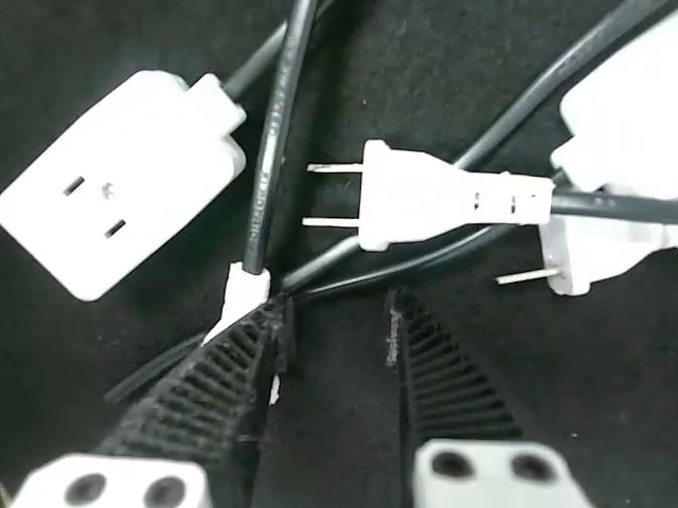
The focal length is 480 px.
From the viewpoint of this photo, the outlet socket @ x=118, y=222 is 108 millimeters away.
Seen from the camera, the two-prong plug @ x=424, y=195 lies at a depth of 100 millimeters.
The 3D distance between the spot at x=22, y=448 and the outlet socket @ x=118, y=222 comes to 96 millimeters.
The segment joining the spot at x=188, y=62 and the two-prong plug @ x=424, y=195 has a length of 64 millimeters.
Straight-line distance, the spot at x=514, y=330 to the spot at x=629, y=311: 28 millimeters.
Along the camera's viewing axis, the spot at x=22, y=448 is 151 millimeters out.
